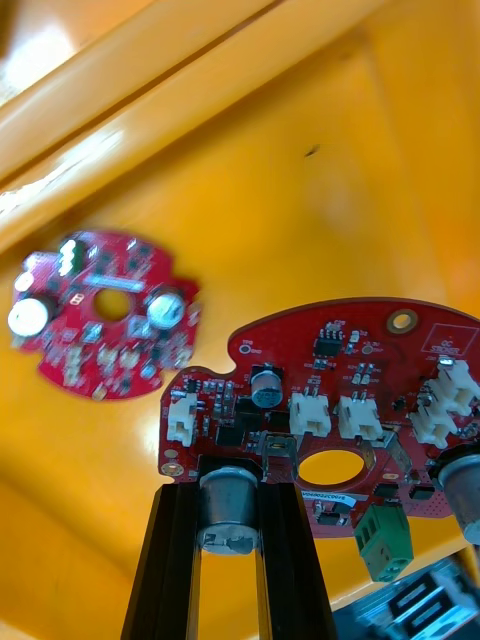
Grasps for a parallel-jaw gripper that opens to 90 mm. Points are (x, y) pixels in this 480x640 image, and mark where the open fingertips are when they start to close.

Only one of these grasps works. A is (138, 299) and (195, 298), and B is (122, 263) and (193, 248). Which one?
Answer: A

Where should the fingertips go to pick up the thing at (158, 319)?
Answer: [[128, 305], [203, 303]]

